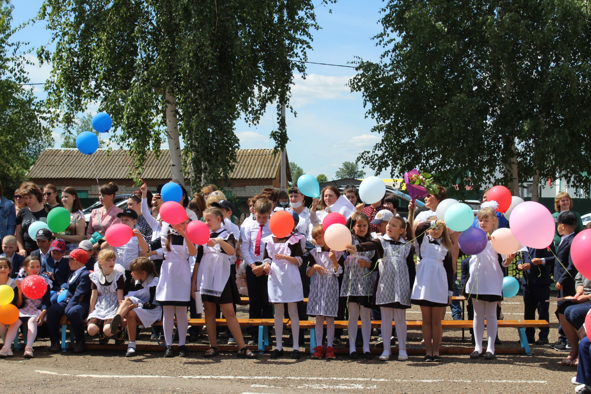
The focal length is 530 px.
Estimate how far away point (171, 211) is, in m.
5.605
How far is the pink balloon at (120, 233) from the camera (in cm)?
599.6
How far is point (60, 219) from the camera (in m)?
6.793
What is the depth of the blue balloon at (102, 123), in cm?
730.1
